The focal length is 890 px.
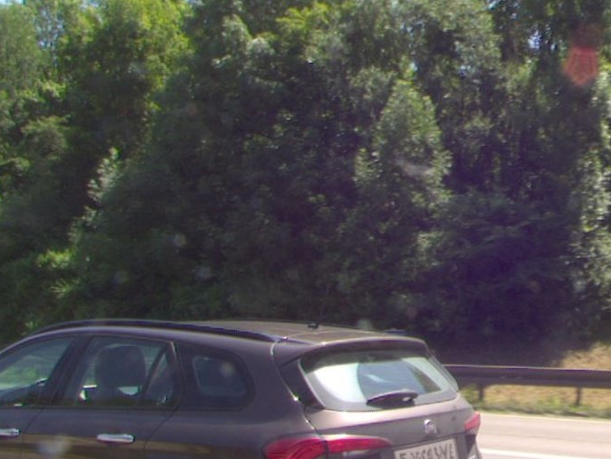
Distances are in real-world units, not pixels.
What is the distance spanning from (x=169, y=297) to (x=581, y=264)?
15547 mm

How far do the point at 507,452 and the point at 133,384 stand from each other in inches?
86.2

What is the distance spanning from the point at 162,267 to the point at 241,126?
269 inches

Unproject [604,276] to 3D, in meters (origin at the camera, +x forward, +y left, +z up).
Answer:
(24.61, -8.52, -1.23)

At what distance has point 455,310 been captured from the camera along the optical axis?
988 inches

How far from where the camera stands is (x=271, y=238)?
2891 cm

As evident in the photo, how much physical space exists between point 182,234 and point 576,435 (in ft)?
76.0

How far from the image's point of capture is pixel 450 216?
25174mm

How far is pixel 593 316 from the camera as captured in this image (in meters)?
25.3

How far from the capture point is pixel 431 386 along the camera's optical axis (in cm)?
437

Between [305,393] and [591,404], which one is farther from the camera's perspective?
[591,404]

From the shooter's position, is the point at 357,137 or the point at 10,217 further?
the point at 10,217

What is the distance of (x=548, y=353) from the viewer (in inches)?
937

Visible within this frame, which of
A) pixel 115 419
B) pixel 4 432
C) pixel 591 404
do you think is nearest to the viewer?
pixel 115 419

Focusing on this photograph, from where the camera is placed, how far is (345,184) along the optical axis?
31.2 m

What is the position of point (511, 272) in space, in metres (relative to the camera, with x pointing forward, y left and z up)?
(28.06, -6.57, -1.26)

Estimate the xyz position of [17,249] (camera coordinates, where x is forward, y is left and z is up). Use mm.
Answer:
(40506, 11547, -927)

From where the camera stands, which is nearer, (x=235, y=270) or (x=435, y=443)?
(x=435, y=443)

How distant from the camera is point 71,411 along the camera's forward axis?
16.5 feet

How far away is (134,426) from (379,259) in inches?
907

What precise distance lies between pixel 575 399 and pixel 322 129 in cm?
1667

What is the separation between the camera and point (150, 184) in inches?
1336

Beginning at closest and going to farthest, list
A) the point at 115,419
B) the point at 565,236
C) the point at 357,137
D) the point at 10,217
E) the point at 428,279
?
the point at 115,419, the point at 565,236, the point at 428,279, the point at 357,137, the point at 10,217
